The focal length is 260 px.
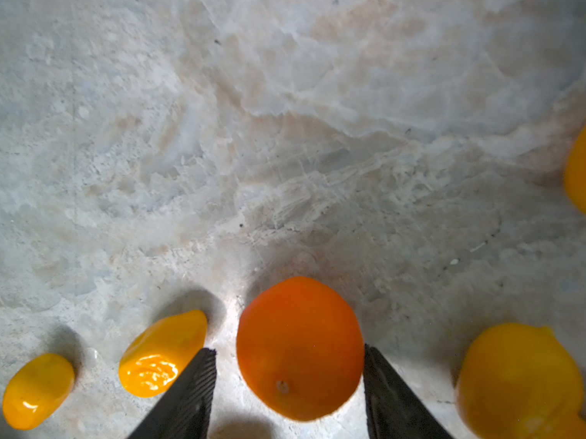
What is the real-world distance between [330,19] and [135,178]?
94mm

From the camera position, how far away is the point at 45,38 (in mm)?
104

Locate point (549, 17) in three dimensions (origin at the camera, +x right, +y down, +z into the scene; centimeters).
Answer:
(7.3, -5.4, 7.7)

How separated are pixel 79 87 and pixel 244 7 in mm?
77

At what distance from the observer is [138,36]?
97 mm

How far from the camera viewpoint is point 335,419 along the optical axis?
111 mm

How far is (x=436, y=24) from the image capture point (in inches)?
3.20

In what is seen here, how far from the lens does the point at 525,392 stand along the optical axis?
0.076 m

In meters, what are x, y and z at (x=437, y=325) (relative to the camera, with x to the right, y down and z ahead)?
(0.052, 0.036, 0.097)

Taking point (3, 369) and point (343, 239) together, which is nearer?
point (343, 239)

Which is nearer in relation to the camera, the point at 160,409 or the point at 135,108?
the point at 160,409

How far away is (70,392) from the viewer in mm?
136

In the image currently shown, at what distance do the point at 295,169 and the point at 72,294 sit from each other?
0.410ft

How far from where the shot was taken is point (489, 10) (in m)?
0.079

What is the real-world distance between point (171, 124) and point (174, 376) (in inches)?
3.58

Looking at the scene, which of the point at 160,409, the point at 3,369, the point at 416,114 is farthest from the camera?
the point at 3,369

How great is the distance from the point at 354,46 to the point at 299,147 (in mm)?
35

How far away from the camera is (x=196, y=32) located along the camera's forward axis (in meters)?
0.093

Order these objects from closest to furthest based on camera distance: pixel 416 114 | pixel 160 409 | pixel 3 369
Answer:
1. pixel 160 409
2. pixel 416 114
3. pixel 3 369

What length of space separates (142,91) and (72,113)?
3.6 cm

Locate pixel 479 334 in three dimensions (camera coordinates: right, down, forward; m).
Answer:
(0.065, 0.038, 0.095)

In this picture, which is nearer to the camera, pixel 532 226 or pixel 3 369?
pixel 532 226

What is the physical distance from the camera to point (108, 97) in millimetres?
103
